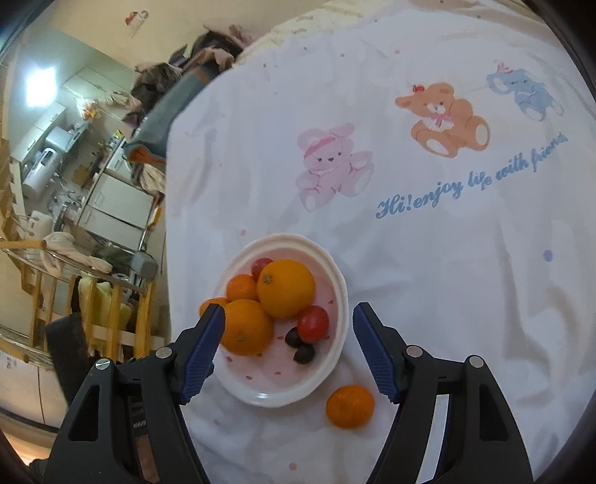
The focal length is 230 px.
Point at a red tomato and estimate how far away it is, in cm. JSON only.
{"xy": [313, 318], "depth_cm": 20.5}
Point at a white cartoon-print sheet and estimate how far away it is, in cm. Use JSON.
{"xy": [429, 146], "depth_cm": 20.3}
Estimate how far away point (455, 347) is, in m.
0.136
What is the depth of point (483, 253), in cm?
14.4
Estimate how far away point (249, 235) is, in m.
0.325
